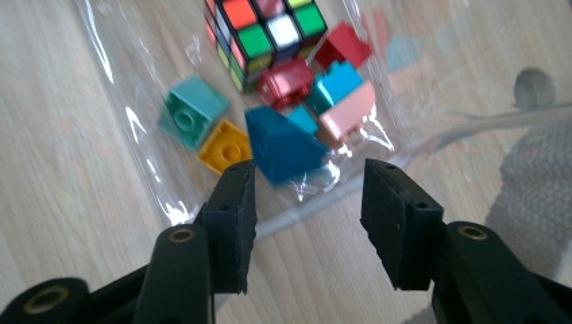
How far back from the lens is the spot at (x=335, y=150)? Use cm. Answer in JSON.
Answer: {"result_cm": 22.9}
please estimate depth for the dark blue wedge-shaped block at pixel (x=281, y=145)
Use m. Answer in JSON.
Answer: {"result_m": 0.178}
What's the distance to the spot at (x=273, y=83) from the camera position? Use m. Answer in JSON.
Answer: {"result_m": 0.191}
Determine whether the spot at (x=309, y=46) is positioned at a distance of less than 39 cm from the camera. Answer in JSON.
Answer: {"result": true}
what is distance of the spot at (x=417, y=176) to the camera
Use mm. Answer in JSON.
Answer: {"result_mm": 244}
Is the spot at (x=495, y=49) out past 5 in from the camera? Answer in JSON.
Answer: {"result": true}
